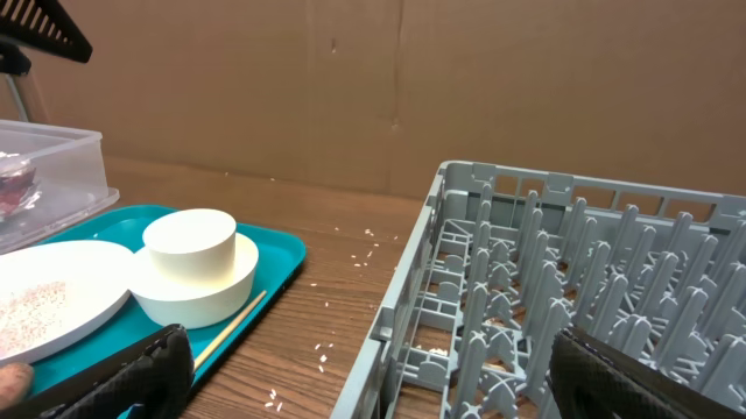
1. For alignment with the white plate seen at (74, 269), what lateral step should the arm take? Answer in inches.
12.7 to the left
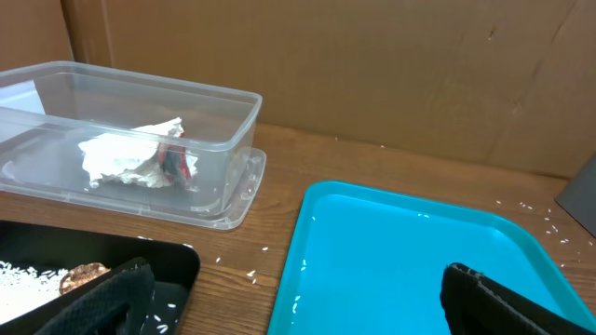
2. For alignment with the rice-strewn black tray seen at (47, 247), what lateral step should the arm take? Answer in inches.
8.7 to the left
